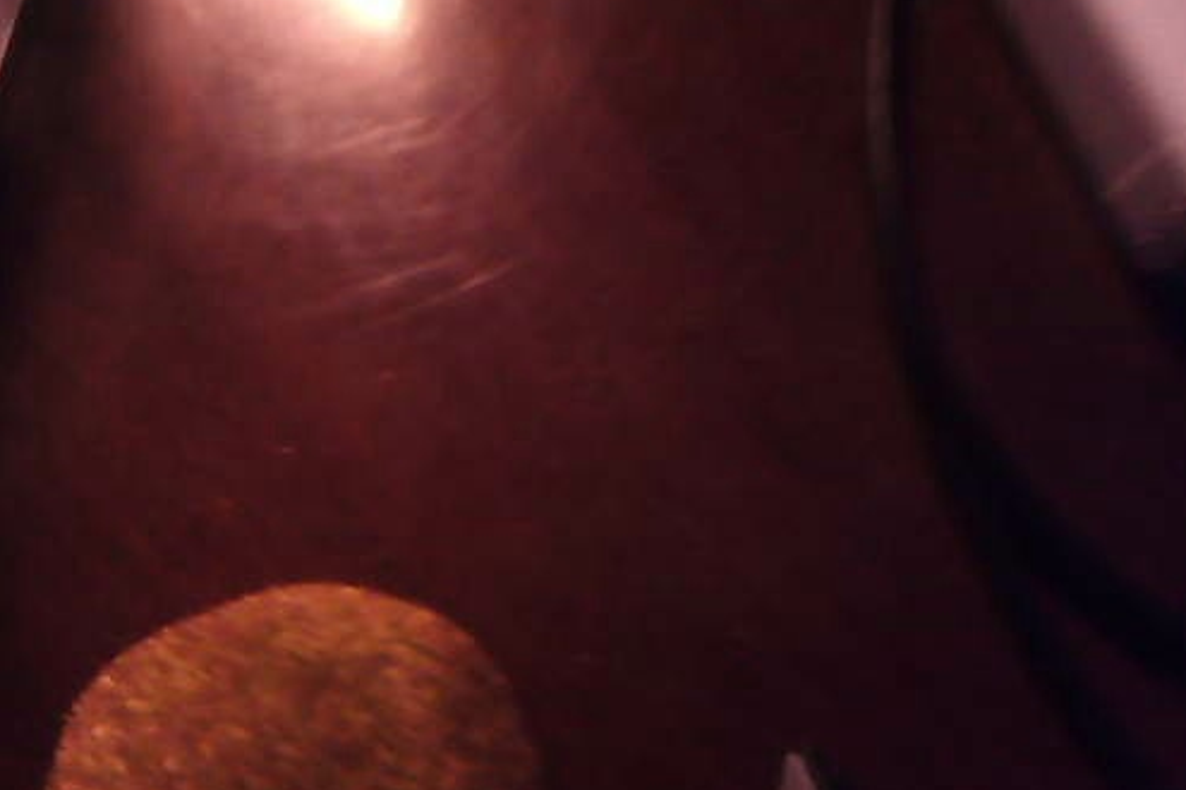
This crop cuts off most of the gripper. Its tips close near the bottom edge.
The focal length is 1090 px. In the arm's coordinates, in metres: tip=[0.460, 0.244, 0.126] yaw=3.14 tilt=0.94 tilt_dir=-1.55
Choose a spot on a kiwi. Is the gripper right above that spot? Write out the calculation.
Kiwi: at (288, 764)
Where the gripper would land: (385, 768)
Offset right in the image ≈ -0.010 m
Offset up in the image ≈ 0.001 m
Image right, in the arm's axes = (cos(yaw), sin(yaw)) = (cos(3.14), sin(3.14)) = (-1.000, 0.002)
Image up, in the arm's axes = (-sin(yaw), cos(yaw)) = (-0.002, -1.000)
Move = offset right * image right + offset up * image up = -0.010 * (-1.000, 0.002) + 0.001 * (-0.002, -1.000) = (0.010, -0.001) m
New position = tip + move = (0.460, 0.244) + (0.010, -0.001) = (0.470, 0.243) m
Length of the move = sqrt(0.010^2 + (-0.001)^2) = 0.010 m
Lined up (within 0.02 m)? 0.010 < 0.02, so yes
